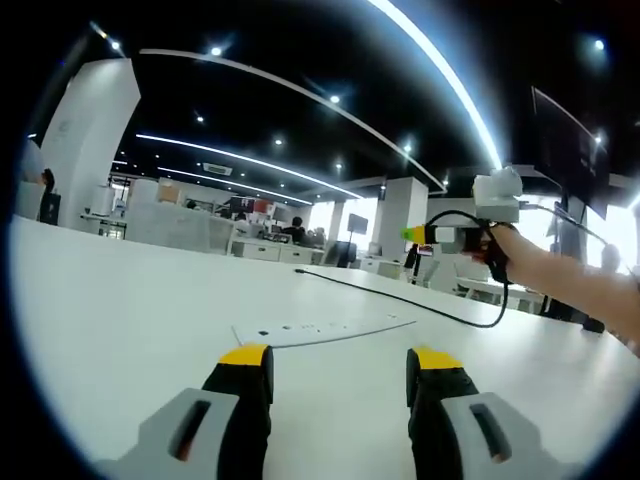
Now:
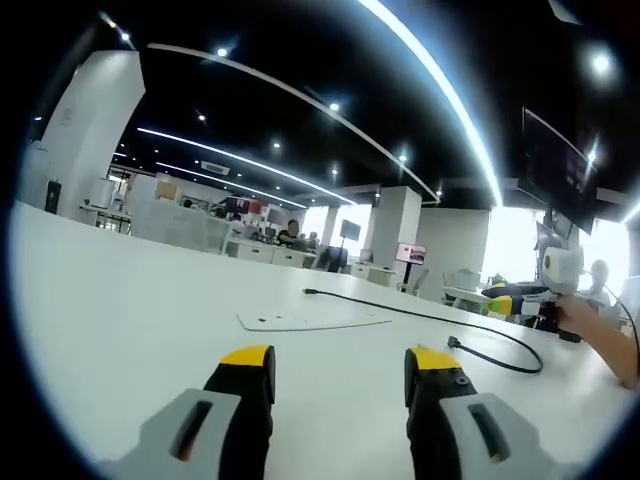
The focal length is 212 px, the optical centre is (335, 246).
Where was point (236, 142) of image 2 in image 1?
[237, 142]
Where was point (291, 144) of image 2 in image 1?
[293, 140]
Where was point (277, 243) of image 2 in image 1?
[284, 240]
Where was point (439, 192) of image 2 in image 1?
[446, 182]
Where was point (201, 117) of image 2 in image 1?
[199, 119]
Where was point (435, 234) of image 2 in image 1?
[444, 225]
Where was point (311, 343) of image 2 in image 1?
[326, 358]
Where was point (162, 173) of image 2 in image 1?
[165, 178]
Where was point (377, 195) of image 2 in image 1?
[383, 188]
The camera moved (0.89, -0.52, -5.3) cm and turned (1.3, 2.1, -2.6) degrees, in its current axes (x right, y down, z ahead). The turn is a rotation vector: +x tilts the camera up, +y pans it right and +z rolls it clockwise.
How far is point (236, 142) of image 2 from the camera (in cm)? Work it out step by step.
In image 1: (237, 142)
Lens distortion: too large to triangulate
Depth ≈ 394.7 cm
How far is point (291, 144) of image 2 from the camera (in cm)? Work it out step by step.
In image 1: (293, 140)
Lens distortion: too large to triangulate
Depth ≈ 390.2 cm
